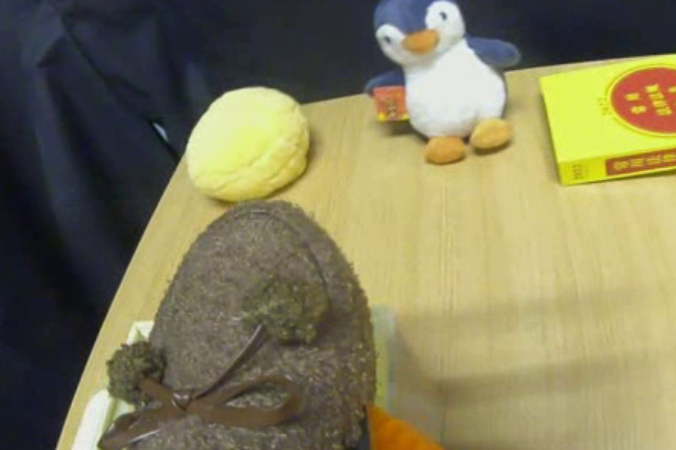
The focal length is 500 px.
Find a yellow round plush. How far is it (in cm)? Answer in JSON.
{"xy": [247, 142], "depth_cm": 58.6}
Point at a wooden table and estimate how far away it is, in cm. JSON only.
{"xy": [598, 310], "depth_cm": 39.1}
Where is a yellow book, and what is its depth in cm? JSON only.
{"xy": [659, 115], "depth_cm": 45.6}
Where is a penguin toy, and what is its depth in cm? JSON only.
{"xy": [443, 73], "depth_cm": 53.8}
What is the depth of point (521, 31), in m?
0.714
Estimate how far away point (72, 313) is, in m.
0.975
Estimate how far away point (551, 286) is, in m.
0.426
